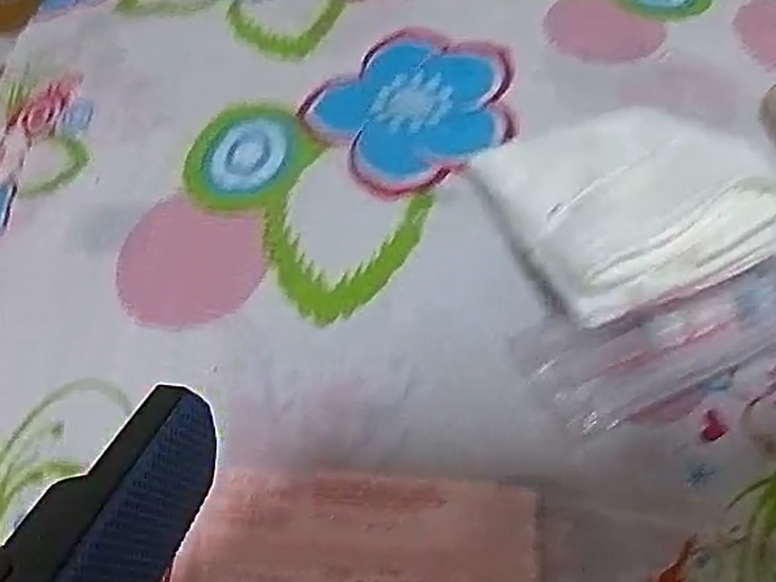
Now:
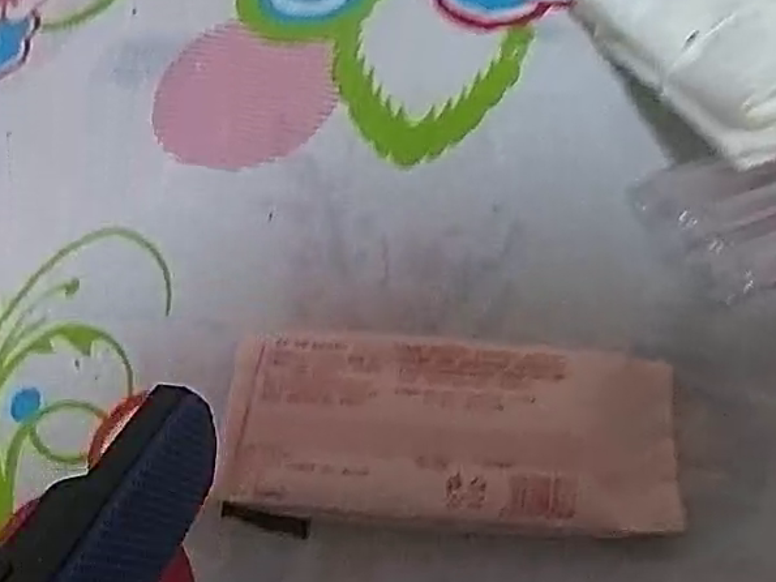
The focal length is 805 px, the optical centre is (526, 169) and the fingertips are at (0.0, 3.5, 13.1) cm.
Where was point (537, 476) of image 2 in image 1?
out of view
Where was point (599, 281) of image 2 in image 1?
[478, 421]
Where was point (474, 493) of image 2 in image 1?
out of view
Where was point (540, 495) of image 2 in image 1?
out of view
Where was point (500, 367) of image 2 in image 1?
[395, 496]
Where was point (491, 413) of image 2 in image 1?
[387, 531]
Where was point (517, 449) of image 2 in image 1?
[407, 560]
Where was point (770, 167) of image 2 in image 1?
[621, 321]
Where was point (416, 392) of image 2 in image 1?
[327, 516]
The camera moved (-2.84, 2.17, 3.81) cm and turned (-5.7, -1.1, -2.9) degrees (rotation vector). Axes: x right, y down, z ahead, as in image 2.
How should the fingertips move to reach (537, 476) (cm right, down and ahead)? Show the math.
Match in image 1: out of view, so can't triangulate
Depth by eye: about 14.7 cm
Right of the camera: about 0.2 cm
Down from the camera: about 5.9 cm
From the fingertips = (right, down, depth) - fingertips = (0.2, 5.9, 14.7) - (0.0, 3.5, 13.1) = (0.2, 2.4, 1.6) cm
Would closing now pinch that exact spot? no
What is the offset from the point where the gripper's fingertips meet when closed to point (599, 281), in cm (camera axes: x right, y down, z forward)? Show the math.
Match in image 1: (478, 421)
Lens distortion: small
Corrected for the turn = (478, 421) rotated by (5.7, 1.1, 2.9) degrees = (484, 333)
Shift in x = 484 - 599 = -115 px
Pixels from centre = 484 - 526 = -42 px
Depth = (focal length * move right - pixels from centre * move ahead) / shift = (805 * (-2.84) - (-42) * 3.81) / (-115) = (-2286.2 - (-160.02)) / (-115) = -2126.18 / (-115) = 18.5 cm
Right of the camera = (x - centre x) * depth / focal length = (599 - 526) * 18.5 / 805 = 1.7 cm
Down from the camera = (y - centre y) * depth / focal length = (281 - 169) * 18.5 / 805 = 2.6 cm
From the fingertips = (right, down, depth) - fingertips = (1.7, 2.6, 18.5) - (0.0, 3.5, 13.1) = (1.7, -0.9, 5.4) cm
Would closing now pinch that exact spot? no
